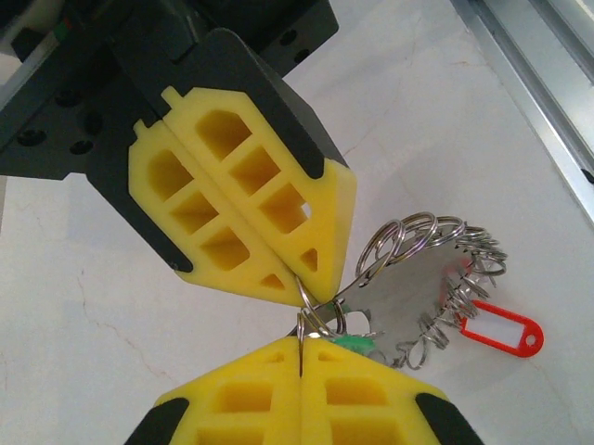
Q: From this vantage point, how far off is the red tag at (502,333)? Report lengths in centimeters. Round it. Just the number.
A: 21
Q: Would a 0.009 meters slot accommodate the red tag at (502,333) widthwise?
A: nope
